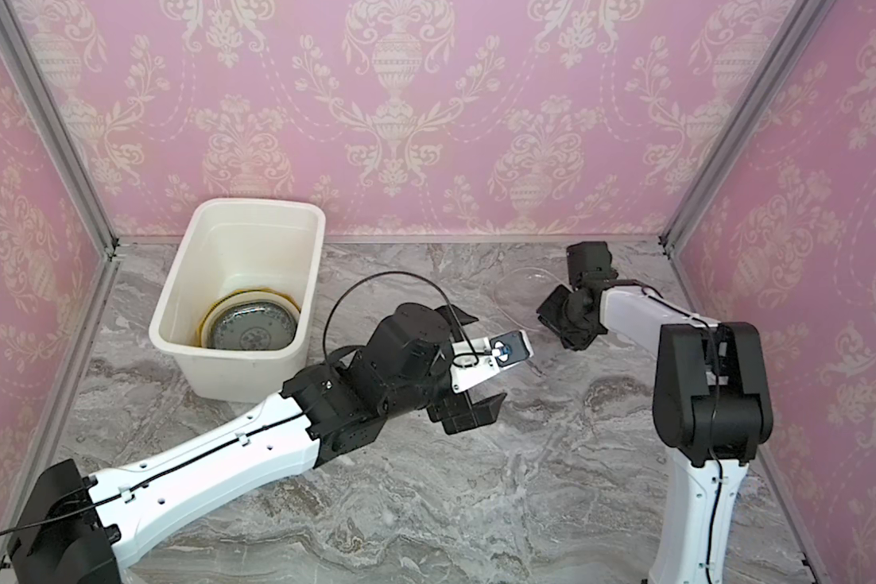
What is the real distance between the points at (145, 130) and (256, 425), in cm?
76.3
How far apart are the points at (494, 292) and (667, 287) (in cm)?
34.8
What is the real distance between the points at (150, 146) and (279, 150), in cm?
23.9
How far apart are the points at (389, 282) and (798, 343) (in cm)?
68.7
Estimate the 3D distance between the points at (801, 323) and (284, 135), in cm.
91.0
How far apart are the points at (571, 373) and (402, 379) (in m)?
0.58
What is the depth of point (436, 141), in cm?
108.3
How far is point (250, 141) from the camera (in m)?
1.09
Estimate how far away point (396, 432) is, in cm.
96.3
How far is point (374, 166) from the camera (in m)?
1.13
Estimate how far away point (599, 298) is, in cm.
80.1
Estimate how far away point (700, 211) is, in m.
1.19
